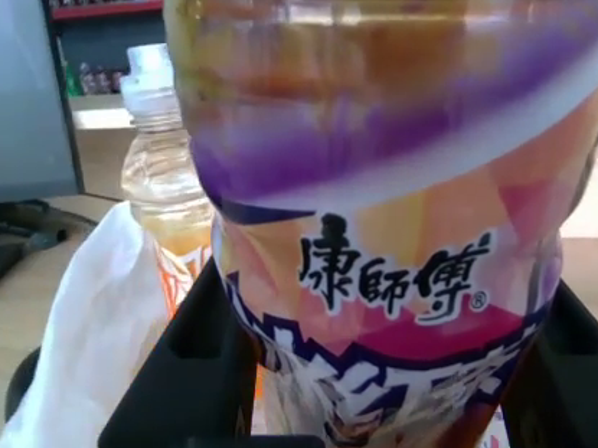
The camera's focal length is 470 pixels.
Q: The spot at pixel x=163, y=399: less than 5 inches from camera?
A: yes
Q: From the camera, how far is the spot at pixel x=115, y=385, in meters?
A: 0.303 meters
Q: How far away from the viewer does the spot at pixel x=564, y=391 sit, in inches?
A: 2.7 inches
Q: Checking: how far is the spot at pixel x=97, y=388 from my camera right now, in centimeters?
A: 29.4 centimeters
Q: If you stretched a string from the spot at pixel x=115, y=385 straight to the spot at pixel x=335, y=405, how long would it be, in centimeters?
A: 26.6 centimeters
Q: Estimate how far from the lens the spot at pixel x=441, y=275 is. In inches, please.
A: 2.5 inches
